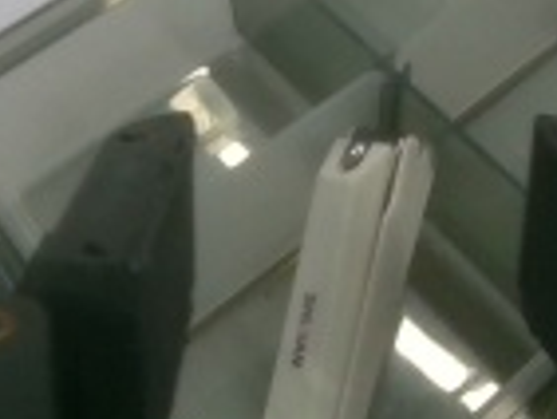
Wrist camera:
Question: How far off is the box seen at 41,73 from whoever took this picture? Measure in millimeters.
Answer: 151mm

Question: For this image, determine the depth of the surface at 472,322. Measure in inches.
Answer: 6in

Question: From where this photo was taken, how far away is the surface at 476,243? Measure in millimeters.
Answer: 158mm

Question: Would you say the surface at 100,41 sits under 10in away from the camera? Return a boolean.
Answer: true

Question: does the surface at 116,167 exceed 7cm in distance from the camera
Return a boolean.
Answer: true

